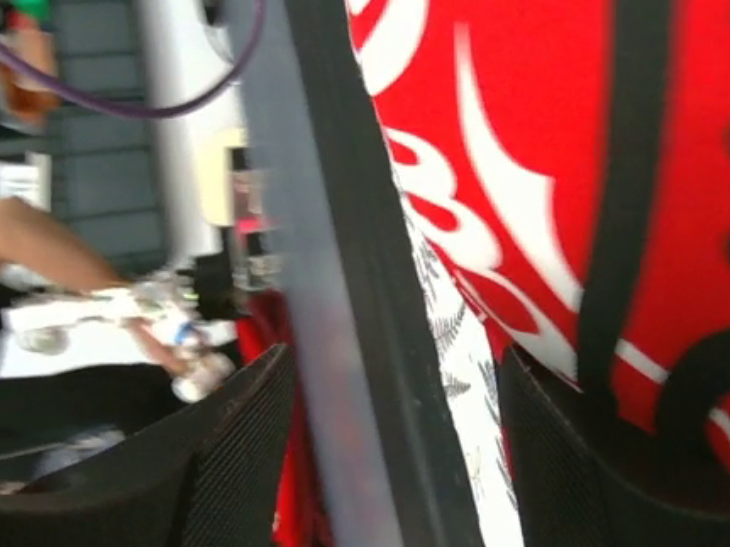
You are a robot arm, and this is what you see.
Tell me how much more distant the spot at pixel (68, 114) is than the spot at pixel (300, 368).

169.4 centimetres

Tell me how much more distant the spot at pixel (127, 129) is than the spot at pixel (591, 134).

225.2 centimetres

Tell me how much more distant the spot at pixel (236, 171) is than the spot at pixel (563, 395).

71.7 centimetres

What is the distance between the spot at pixel (591, 134) and the spot at pixel (237, 535), measured point to point?

8.0 centimetres

